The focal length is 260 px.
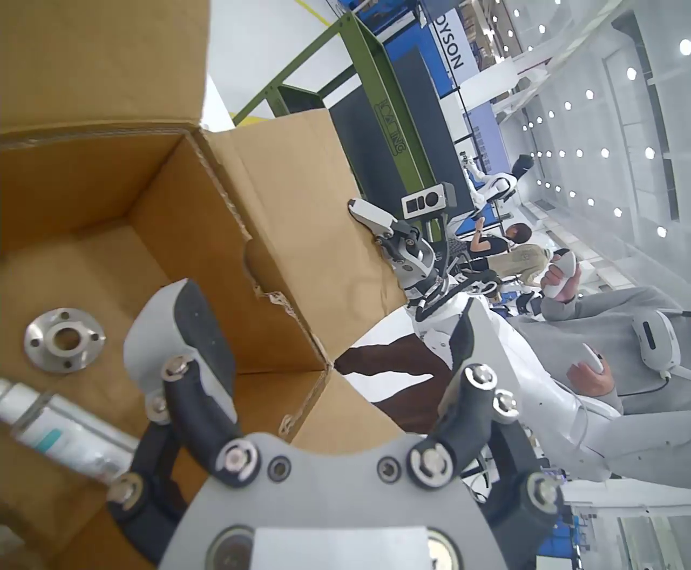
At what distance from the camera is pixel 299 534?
5.2cm

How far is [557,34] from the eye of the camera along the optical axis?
12.946 feet

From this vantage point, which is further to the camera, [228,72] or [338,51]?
[338,51]

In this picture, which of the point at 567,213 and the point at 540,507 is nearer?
the point at 540,507

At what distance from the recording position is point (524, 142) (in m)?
6.127

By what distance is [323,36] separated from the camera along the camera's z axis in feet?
2.439

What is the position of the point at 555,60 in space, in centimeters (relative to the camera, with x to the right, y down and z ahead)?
(421.6, -437.9, 442.5)

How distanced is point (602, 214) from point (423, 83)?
7.554 metres

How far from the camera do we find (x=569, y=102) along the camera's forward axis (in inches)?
201.14

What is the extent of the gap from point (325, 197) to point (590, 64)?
7.303 meters

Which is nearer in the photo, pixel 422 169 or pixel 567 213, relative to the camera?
pixel 422 169

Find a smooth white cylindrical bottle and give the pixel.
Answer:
(64,426)

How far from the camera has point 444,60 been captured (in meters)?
3.781

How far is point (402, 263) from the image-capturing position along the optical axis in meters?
0.280

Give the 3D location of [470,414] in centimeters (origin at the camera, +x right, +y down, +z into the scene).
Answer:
(3.8, 3.6, 7.1)

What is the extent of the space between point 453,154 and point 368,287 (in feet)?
3.612

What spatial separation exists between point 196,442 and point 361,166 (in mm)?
1375

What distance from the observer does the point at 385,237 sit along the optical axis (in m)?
0.273
